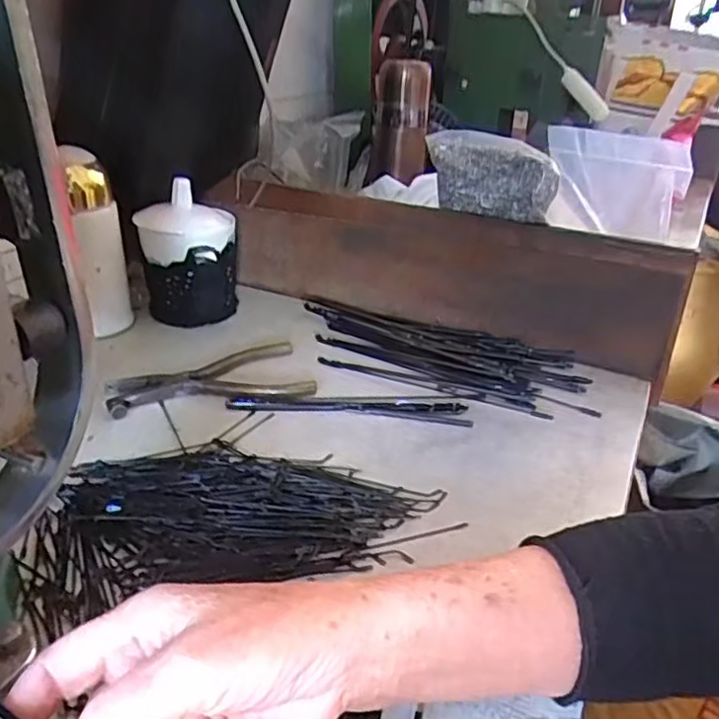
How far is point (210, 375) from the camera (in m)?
0.520
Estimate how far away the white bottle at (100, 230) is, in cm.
56.4
